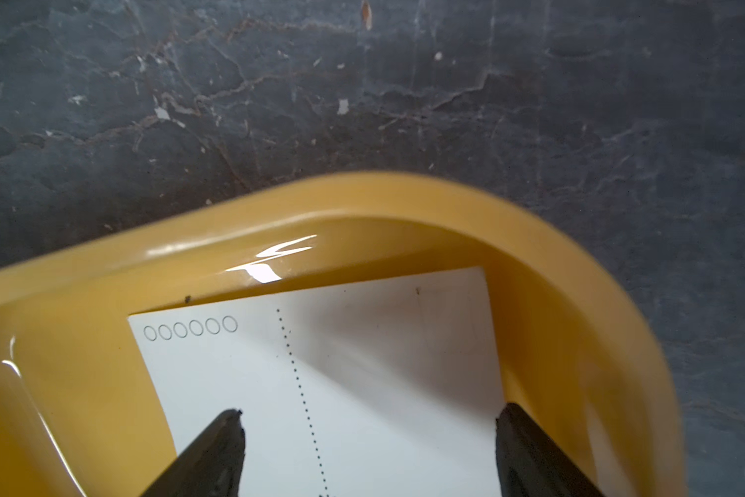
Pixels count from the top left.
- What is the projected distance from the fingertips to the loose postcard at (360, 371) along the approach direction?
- 2.8 cm
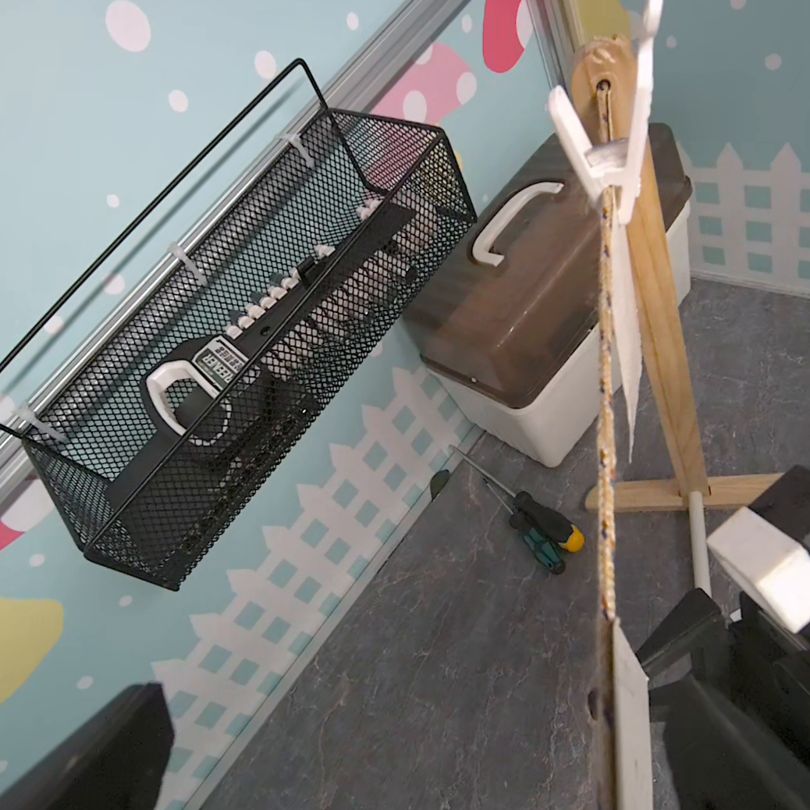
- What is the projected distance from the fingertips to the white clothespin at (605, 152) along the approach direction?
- 14.8 cm
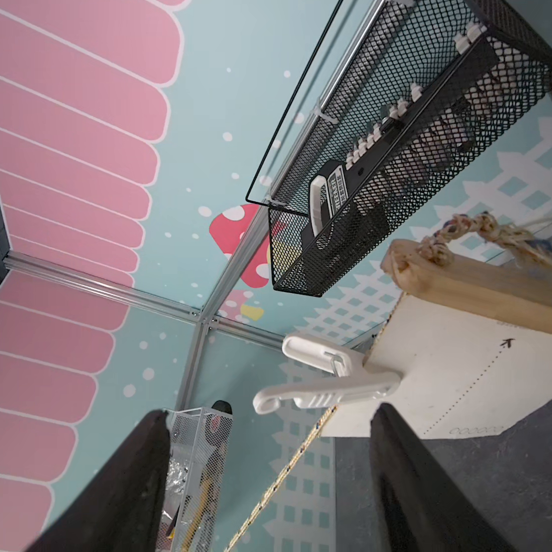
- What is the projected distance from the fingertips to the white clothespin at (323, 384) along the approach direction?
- 4.0 cm
